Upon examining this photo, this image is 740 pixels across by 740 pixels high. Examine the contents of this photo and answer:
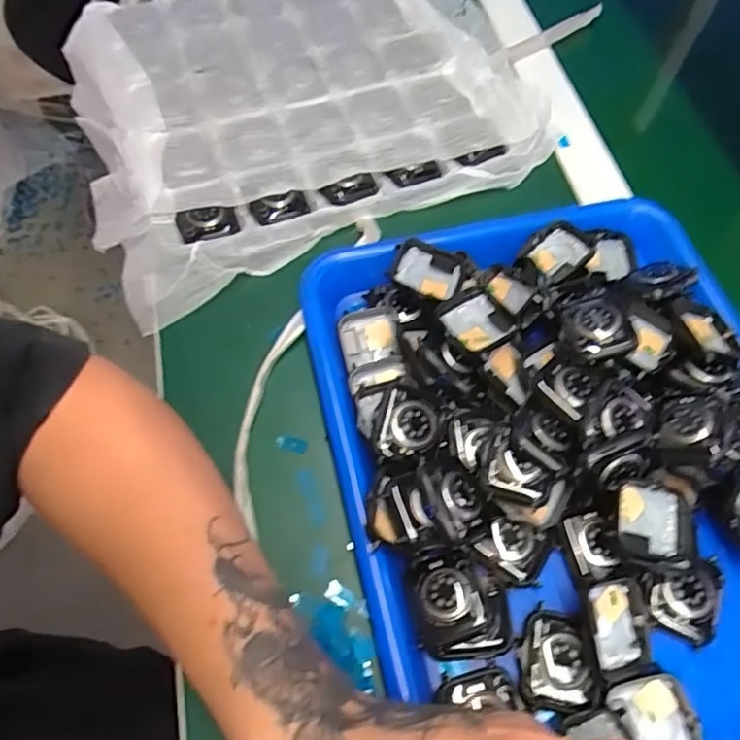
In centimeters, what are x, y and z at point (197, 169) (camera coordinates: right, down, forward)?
(-11.8, -13.9, 42.0)

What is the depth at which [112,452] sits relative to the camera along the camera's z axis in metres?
0.282

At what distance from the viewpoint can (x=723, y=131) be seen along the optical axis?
44.19 inches

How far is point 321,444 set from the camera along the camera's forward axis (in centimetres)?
33.5

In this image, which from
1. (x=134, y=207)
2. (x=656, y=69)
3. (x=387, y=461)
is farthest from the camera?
(x=656, y=69)

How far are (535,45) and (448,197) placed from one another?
0.631 feet

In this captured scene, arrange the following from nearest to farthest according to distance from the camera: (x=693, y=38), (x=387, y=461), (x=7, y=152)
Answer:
1. (x=387, y=461)
2. (x=693, y=38)
3. (x=7, y=152)

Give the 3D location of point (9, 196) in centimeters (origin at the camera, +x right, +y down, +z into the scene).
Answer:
(-80.7, -38.9, 140.5)

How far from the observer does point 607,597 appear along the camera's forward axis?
27.5 centimetres

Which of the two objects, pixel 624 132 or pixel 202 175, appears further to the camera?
pixel 624 132

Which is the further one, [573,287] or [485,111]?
[485,111]

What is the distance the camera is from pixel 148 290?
383mm

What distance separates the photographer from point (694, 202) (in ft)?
4.460

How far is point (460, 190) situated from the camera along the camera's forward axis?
416mm

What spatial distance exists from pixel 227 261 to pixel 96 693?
0.301m

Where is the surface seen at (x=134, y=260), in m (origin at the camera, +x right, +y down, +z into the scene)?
(-0.153, -0.071, 0.399)

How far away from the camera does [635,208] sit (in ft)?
1.216

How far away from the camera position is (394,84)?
462 mm

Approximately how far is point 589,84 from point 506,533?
1002mm

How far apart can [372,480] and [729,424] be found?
7.27 inches

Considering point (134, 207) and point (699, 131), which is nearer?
point (134, 207)

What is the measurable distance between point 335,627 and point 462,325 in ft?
0.580
